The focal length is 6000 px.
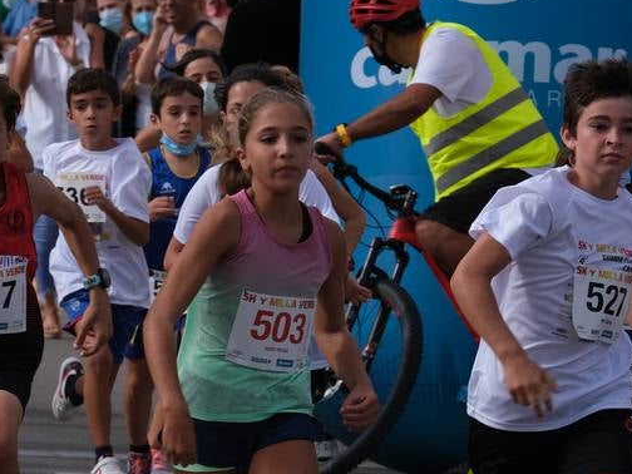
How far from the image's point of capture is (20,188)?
1733cm

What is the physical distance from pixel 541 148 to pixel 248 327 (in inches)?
301

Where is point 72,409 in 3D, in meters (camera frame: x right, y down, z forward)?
(-1.05, 0.74, 25.83)

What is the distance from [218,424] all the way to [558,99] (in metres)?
10.8

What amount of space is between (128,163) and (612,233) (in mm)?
10037

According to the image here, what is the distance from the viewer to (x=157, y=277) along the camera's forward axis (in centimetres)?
2503

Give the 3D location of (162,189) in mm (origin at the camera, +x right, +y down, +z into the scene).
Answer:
(-638, -195, 24926)

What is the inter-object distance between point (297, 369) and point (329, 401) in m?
10.3

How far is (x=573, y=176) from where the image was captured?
51.1ft

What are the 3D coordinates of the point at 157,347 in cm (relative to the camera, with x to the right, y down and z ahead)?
(-37, 26, 1395)

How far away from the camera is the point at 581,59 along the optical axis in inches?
993

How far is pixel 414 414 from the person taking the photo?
25243 millimetres

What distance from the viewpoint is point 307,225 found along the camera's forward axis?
48.3 ft

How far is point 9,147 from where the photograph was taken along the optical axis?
1852 cm

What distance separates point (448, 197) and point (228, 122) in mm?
3937

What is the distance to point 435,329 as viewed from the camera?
25.5 metres

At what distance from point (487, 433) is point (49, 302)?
42.1 ft

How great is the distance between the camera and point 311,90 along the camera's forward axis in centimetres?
2645
